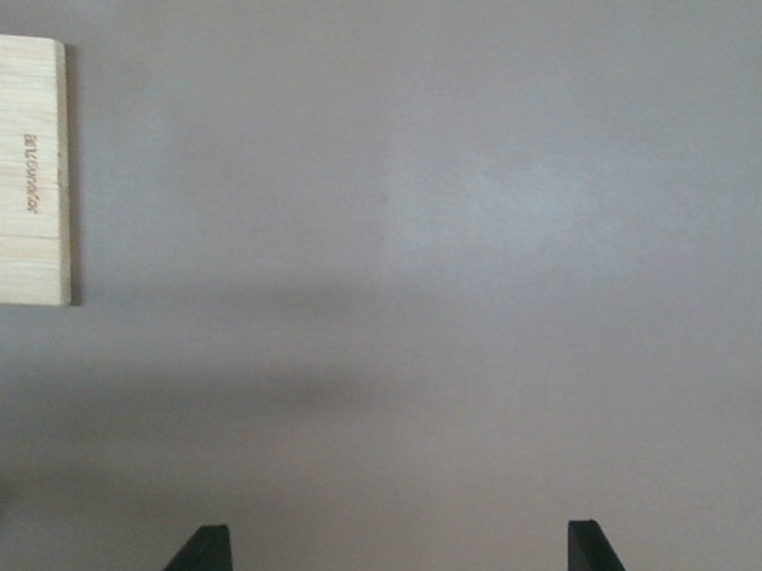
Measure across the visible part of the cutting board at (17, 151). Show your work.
Actual span: about 23.5 cm
Opposite edges: (17, 37), (17, 302)
Span in pixels = 302 - 37 = 265 px
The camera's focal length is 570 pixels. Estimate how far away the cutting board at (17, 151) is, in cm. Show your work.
Depth = focal length * actual span / span in pixels = 570 * 23.5 / 265 = 50.5 cm
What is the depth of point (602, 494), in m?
0.595
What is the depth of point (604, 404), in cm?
58.2
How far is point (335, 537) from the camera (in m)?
0.590
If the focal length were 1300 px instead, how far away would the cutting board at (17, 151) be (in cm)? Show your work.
Depth = focal length * actual span / span in pixels = 1300 * 23.5 / 265 = 115.3 cm
